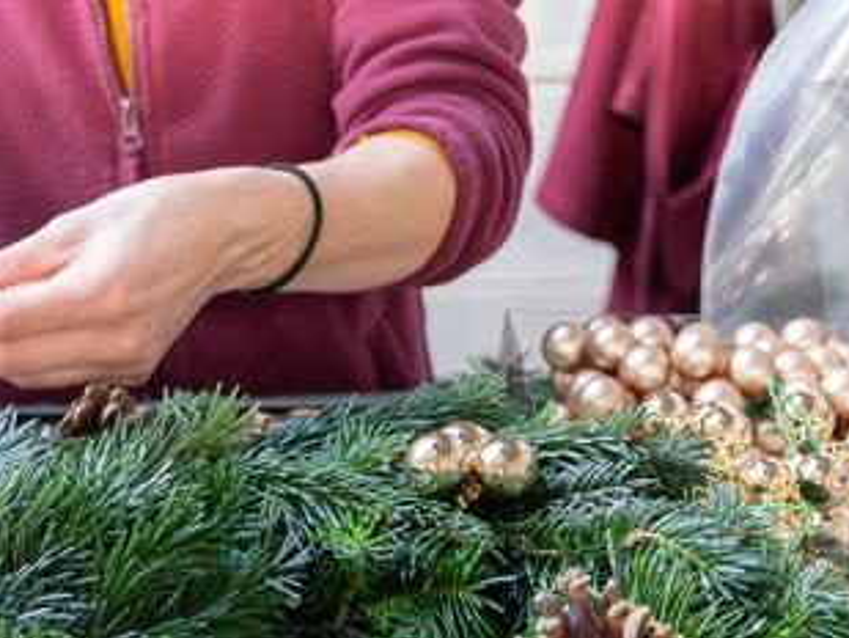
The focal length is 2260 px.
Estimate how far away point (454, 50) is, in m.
1.05
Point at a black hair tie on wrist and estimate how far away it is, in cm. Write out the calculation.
Position in the image: (311, 232)
Edges: (284, 287), (306, 171)
Span in pixels = sqrt((306 - 284)^2 + (287 - 171)^2) = 118 px
Actual span: about 5.1 cm
Distance = focal length * actual span / span in pixels = 2260 * 5.1 / 118 = 97.7 cm
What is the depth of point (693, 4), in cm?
146.3
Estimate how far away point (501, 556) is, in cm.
78.1
